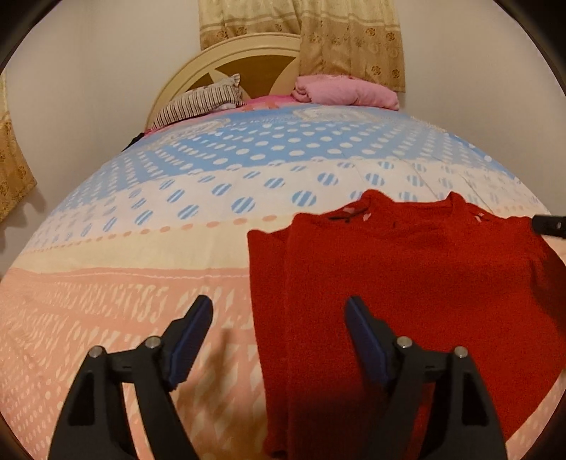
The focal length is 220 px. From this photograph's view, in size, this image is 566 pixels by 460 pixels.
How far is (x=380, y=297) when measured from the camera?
0.125 metres

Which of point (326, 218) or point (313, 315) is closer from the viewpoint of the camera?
point (313, 315)

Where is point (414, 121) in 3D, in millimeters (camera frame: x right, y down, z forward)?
(573, -497, 662)

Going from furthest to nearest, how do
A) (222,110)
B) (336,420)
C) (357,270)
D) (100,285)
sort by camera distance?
(222,110) → (100,285) → (357,270) → (336,420)

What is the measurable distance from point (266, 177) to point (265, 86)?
1.359m

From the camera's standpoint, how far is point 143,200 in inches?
11.83

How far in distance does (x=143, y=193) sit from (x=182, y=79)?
1.456m

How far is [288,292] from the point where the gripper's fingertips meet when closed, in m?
0.008

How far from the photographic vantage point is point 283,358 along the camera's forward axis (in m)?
0.107

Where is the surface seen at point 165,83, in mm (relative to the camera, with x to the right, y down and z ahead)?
(-853, -1211, 1161)

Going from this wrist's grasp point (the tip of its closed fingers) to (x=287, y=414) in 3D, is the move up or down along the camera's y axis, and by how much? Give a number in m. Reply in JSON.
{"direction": "down", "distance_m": 0.051}

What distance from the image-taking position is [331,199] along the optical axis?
248mm

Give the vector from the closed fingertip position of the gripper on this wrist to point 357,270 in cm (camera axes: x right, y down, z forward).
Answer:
(5.6, -1.5, 1.1)

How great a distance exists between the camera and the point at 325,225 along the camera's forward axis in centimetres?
18.4

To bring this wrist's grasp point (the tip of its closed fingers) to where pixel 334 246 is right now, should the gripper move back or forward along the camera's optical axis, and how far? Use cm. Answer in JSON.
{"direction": "forward", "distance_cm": 3.0}

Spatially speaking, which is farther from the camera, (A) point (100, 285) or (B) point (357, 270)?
(A) point (100, 285)

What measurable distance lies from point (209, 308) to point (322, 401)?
2.96 inches

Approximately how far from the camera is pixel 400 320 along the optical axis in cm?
11.0

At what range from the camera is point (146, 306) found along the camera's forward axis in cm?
15.9

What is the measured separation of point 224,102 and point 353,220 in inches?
49.32

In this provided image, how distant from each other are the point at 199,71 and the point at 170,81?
24.9cm

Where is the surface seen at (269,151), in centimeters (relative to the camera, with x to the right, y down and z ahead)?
(-1.4, -17.9, 40.3)

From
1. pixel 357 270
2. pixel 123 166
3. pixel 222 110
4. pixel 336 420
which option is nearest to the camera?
pixel 336 420

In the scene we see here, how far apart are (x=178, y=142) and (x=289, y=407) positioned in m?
0.753

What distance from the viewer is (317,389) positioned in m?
0.087

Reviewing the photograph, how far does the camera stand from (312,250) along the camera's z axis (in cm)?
15.8
